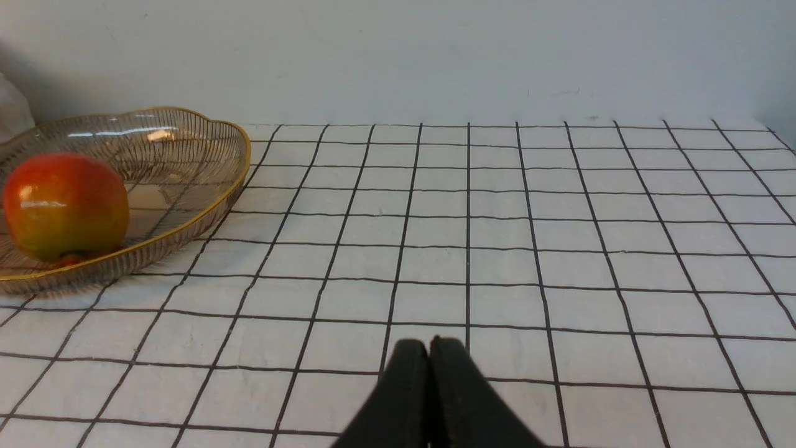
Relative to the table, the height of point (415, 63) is 6 cm.
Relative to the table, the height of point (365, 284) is 0 cm.
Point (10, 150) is 4 cm above the table.
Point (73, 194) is 6 cm above the table.
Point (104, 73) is 6 cm above the table.
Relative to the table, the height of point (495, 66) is 5 cm.
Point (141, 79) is 5 cm above the table.
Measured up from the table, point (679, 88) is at 3 cm.
